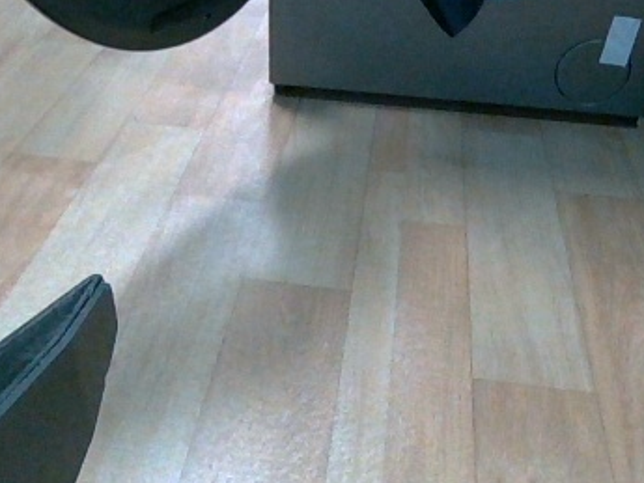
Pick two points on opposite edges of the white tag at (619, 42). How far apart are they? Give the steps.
Actual size ≈ 7.1 cm
Edges: (612, 64), (628, 18)
Size in the image = √((628 − 612)² + (64 − 18)²) = 49 px
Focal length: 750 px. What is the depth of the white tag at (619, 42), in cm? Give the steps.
Depth = focal length × actual size ÷ size in the image = 750 × 7.1 ÷ 49 = 108.7 cm
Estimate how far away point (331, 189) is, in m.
1.02
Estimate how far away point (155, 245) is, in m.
0.90
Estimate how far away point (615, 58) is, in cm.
110.7
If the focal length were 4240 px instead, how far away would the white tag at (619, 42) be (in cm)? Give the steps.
Depth = focal length × actual size ÷ size in the image = 4240 × 7.1 ÷ 49 = 614.4 cm
